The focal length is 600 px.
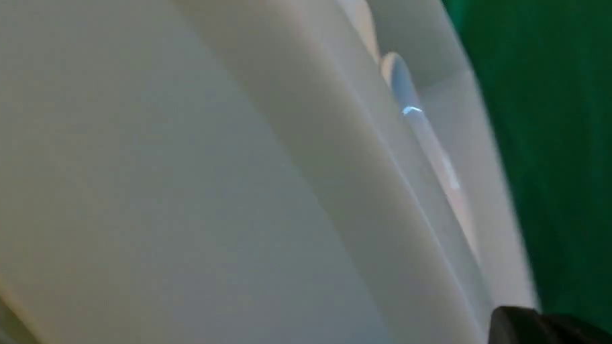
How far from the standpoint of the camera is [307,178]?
102 mm

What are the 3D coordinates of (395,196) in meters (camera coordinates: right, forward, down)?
(0.015, 0.098, 0.004)

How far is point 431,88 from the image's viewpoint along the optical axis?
21.01 inches

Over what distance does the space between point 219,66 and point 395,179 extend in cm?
3.3

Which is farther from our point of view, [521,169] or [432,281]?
[521,169]

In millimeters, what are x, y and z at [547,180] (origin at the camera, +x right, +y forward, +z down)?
(262, 654, 10)

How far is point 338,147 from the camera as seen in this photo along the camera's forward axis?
9.4 centimetres

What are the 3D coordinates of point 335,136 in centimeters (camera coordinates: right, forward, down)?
(0.5, 9.3, -0.5)

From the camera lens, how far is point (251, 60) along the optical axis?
0.299 feet

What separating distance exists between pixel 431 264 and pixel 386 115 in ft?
0.088

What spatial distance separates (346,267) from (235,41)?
4.9cm

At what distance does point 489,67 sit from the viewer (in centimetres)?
62.1

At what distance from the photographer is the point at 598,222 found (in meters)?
0.654

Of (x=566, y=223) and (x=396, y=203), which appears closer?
(x=396, y=203)

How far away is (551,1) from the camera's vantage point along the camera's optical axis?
57.4cm

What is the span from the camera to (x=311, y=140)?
0.311 feet

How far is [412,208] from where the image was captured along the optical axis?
10.0 centimetres

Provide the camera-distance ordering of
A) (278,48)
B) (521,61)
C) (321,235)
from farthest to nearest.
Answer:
1. (521,61)
2. (321,235)
3. (278,48)

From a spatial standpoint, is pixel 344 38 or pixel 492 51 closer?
pixel 344 38

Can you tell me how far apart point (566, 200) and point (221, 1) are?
642mm

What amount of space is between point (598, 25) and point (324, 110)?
1.844ft

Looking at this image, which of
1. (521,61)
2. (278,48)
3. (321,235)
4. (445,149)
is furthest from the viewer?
(521,61)
